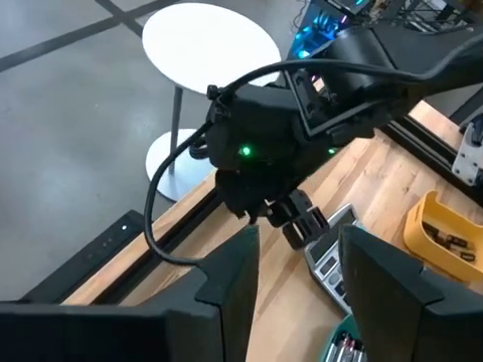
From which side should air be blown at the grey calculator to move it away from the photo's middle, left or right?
left
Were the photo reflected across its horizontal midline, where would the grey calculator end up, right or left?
right
